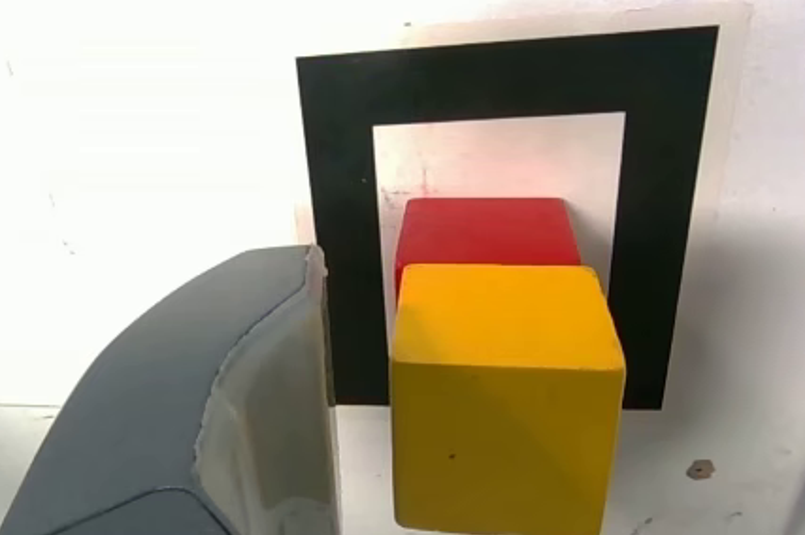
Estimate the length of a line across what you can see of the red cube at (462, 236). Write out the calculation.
True size ≈ 4.2 cm
Opposite edges: (399, 247), (568, 220)
Size in pixels = √((568 - 399)² + (247 - 220)²) = 171 px
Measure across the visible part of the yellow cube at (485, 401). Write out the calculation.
True size ≈ 3.9 cm
Opposite edges: (392, 400), (618, 403)
Size in pixels = √((618 - 392)² + (403 - 400)²) = 226 px
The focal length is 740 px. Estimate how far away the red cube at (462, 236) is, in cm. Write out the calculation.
Distance from the camera = focal length × true size / size in pixels = 740 × 4.2 / 171 = 18.2 cm
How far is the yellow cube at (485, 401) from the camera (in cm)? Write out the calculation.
Distance from the camera = focal length × true size / size in pixels = 740 × 3.9 / 226 = 12.8 cm
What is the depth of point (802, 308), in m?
0.193
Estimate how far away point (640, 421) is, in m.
0.219
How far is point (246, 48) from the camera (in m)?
0.185
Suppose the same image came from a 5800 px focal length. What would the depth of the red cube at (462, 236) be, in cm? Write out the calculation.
Distance from the camera = focal length × true size / size in pixels = 5800 × 4.2 / 171 = 142.5 cm
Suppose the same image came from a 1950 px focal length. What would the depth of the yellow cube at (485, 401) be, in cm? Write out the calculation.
Distance from the camera = focal length × true size / size in pixels = 1950 × 3.9 / 226 = 33.7 cm
